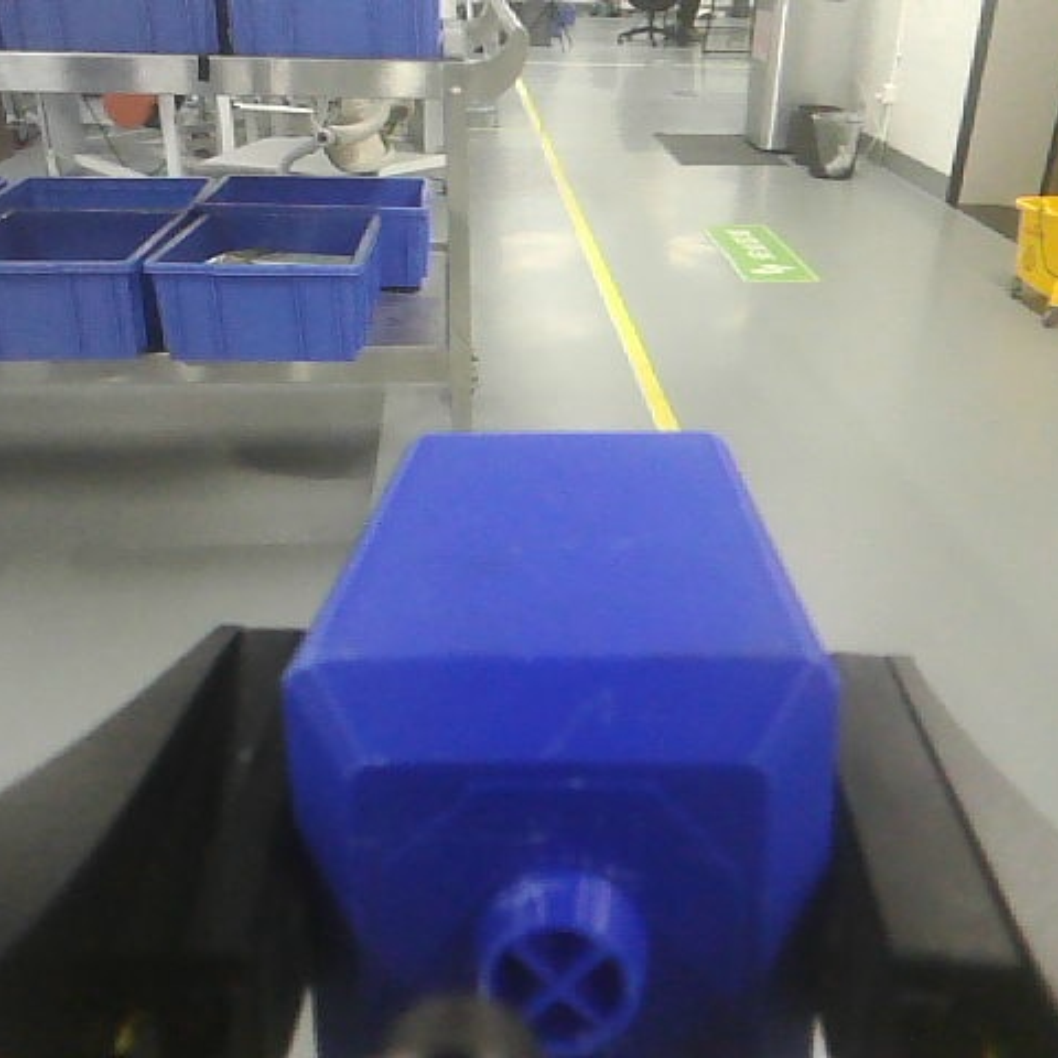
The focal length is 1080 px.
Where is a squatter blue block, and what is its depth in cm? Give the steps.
Location: (565, 682)
Edges: (289, 746), (834, 746)
Size in the image = 834 - 289 = 545 px
Real size: about 4.2 cm
Distance from the camera = focal length * real size / size in the image = 1080 * 4.2 / 545 = 8.3 cm
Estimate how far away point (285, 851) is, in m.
0.087
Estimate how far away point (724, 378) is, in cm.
288.9
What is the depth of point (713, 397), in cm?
276.2
